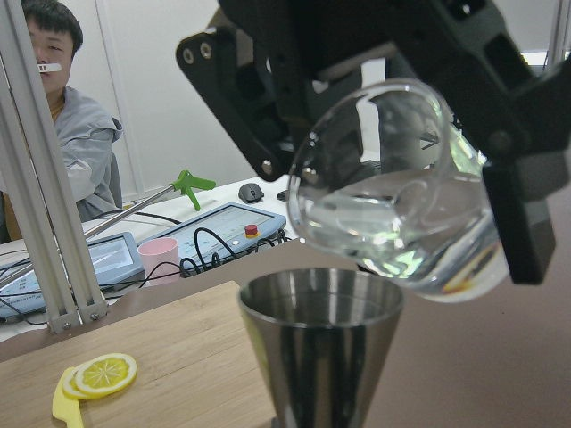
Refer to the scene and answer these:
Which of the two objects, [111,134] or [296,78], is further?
[111,134]

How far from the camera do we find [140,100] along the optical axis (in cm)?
238.4

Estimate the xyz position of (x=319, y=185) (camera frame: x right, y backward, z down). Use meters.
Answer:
(0.013, -0.161, -0.012)

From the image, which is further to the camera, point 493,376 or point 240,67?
point 493,376

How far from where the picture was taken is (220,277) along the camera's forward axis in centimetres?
61.7

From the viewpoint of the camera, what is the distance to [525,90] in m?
0.10

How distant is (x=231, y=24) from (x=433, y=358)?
395 millimetres

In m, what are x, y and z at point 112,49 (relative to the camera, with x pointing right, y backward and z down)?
(-0.932, -2.230, -0.899)

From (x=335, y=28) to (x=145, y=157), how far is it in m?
2.52

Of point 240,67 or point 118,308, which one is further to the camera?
point 118,308

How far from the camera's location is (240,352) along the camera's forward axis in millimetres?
441

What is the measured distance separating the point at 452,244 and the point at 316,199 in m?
0.05

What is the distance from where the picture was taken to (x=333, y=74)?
0.468ft

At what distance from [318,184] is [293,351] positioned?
7.2 centimetres

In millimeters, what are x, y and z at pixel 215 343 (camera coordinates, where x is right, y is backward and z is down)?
(-78, -458, 141)

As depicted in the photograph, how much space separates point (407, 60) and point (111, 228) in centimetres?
106.2

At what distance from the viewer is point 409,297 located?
1.771 ft

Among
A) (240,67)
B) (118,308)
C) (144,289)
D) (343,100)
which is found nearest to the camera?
(343,100)

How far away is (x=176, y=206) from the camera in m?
1.22

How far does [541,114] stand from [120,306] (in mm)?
559

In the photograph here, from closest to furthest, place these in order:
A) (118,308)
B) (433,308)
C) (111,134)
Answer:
(433,308) → (118,308) → (111,134)

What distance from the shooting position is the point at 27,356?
46.3cm

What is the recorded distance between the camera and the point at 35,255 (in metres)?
0.48
